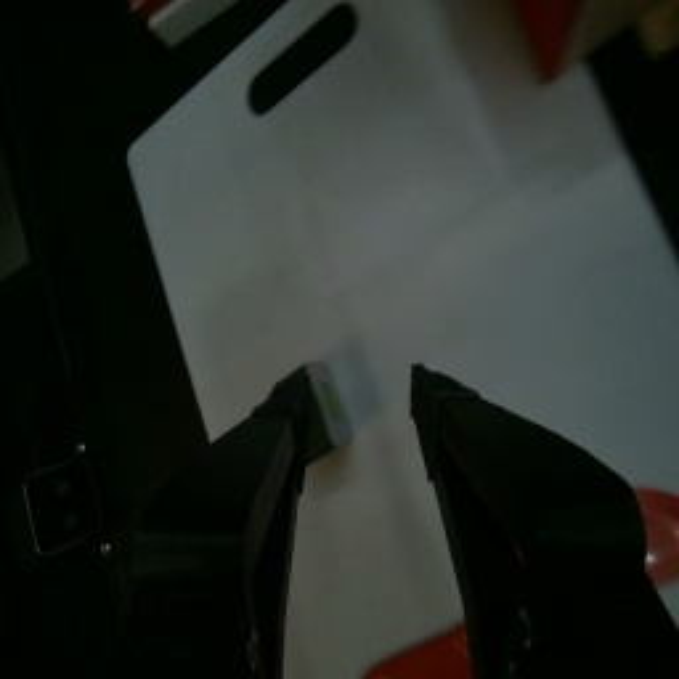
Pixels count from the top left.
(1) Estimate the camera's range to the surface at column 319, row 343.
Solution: 9.7 inches
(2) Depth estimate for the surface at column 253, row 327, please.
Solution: 10.1 inches
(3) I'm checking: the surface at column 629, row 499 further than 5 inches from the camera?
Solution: no
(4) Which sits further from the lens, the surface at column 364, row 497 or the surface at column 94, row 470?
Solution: the surface at column 94, row 470
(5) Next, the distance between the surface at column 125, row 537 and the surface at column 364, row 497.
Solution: 6.7 inches
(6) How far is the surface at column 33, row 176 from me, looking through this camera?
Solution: 12.4 inches
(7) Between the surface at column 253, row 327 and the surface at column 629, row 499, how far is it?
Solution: 8.5 inches
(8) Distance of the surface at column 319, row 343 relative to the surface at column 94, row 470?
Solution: 7.1 inches
